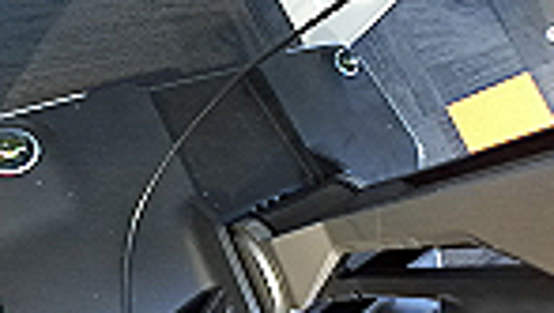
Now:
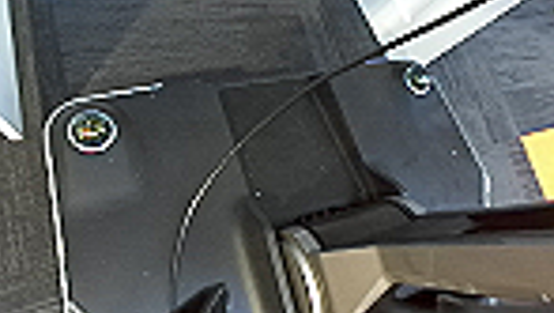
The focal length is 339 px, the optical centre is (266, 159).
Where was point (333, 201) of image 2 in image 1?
[282, 189]
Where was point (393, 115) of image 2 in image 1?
[328, 98]
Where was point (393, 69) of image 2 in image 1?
[322, 54]
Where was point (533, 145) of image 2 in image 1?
[457, 113]
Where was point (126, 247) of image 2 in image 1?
[67, 270]
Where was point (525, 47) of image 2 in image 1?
[439, 25]
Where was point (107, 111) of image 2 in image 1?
[25, 127]
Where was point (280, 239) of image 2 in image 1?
[232, 233]
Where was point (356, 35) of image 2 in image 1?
[285, 26]
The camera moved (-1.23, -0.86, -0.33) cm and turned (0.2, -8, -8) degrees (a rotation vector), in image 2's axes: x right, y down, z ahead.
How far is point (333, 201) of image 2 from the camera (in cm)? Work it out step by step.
Same point in image 1: (282, 189)
Lens distortion: small
Corrected for the turn = (282, 189) rotated by (-0.2, 8, 8) degrees = (325, 196)
Shift in x = 325 - 333 = -8 px, too small to triangulate
Depth ≈ 51.4 cm
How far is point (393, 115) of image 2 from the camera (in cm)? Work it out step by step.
Same point in image 1: (328, 98)
Lens distortion: small
Corrected for the turn = (328, 98) rotated by (-0.2, 8, 8) degrees = (387, 110)
Shift in x = 387 - 393 = -6 px, too small to triangulate
Depth ≈ 58.5 cm
